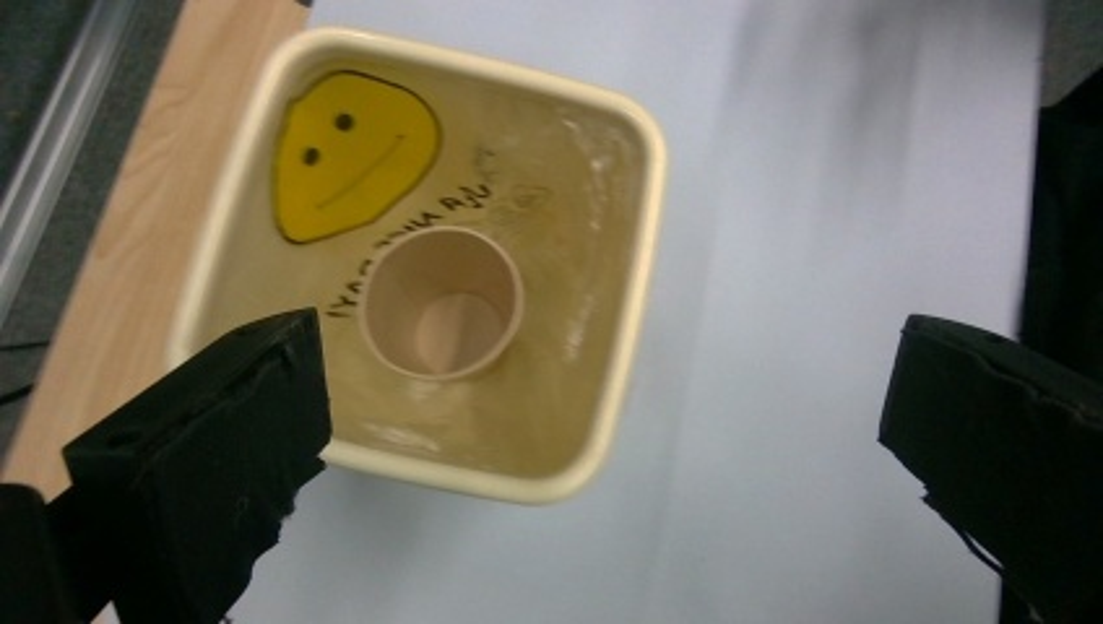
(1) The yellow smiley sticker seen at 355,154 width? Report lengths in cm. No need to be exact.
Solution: 8 cm
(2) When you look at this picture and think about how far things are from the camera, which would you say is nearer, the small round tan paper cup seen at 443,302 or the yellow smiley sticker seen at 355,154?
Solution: the yellow smiley sticker
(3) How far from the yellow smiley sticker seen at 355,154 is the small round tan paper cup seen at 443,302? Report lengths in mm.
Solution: 109 mm
